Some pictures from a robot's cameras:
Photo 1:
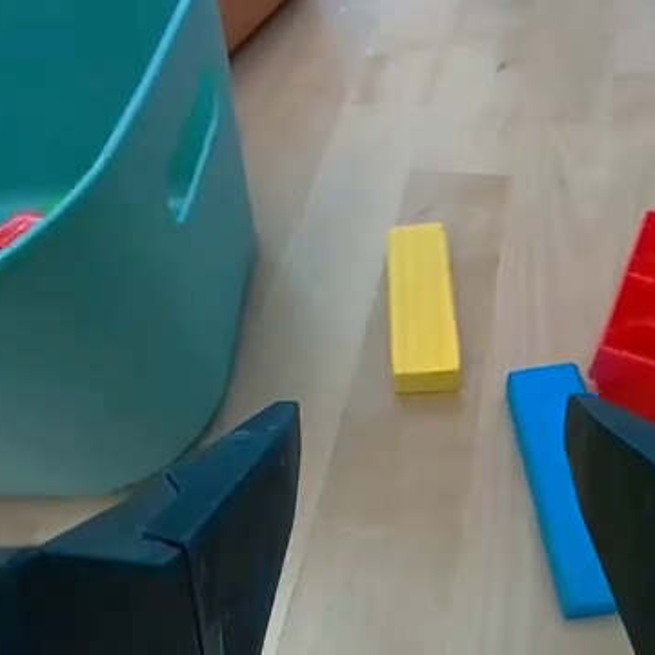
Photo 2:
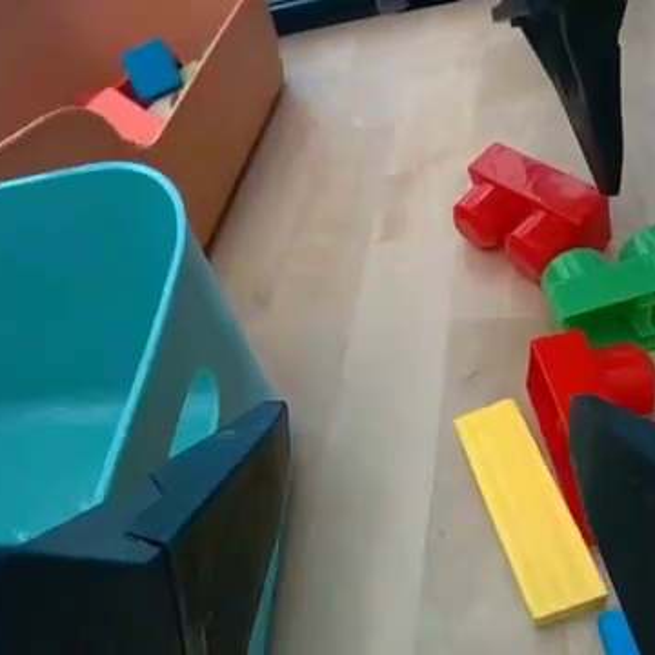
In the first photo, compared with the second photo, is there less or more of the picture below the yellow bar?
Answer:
more
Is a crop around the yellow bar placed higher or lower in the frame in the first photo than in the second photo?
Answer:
higher
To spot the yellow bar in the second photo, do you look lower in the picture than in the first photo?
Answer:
yes
